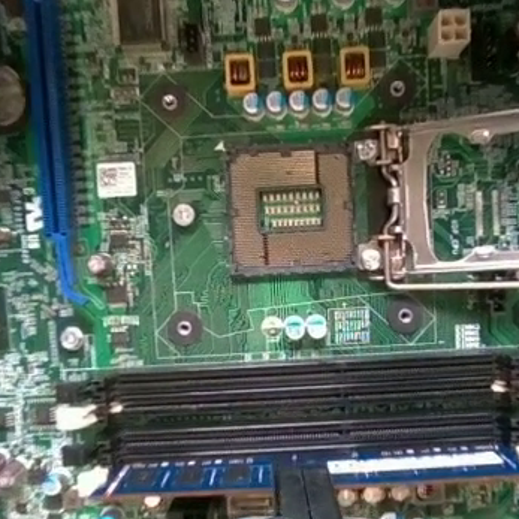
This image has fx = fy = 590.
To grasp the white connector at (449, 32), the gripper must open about 0.5 inches.
